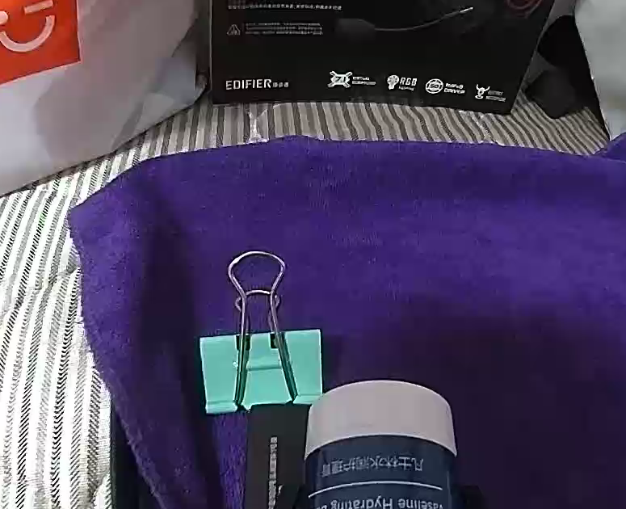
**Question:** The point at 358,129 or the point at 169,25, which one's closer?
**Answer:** the point at 169,25

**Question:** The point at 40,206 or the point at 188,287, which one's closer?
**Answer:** the point at 188,287

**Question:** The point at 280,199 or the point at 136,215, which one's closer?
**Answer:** the point at 136,215

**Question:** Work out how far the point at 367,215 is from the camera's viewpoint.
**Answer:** 228 millimeters

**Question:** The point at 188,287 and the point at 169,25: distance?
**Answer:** 156 millimeters

